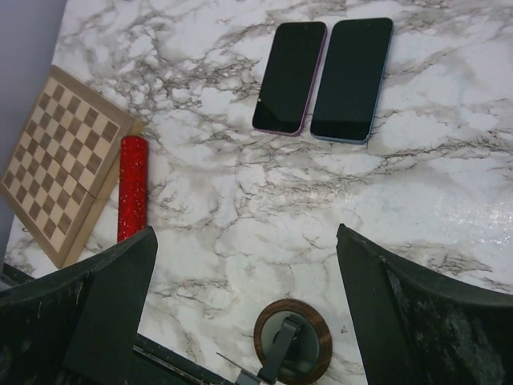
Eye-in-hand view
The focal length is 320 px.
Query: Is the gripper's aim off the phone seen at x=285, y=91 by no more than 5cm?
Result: no
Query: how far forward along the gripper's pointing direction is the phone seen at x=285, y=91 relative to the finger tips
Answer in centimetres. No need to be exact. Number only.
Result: 27
